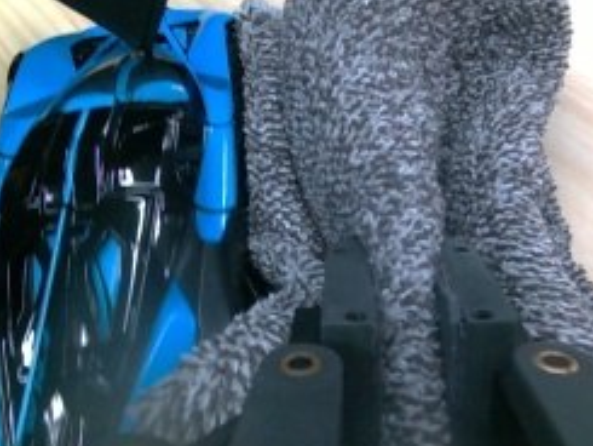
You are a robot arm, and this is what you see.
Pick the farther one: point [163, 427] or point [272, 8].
point [272, 8]

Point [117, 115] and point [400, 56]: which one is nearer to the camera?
point [400, 56]

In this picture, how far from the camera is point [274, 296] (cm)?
9.7

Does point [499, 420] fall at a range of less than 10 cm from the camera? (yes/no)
yes

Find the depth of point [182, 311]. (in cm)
10.0

